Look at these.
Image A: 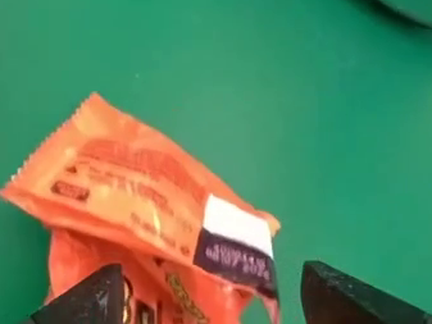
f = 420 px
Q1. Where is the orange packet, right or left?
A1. Left

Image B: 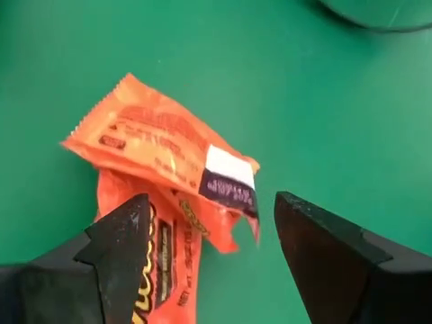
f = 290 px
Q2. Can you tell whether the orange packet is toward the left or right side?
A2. Left

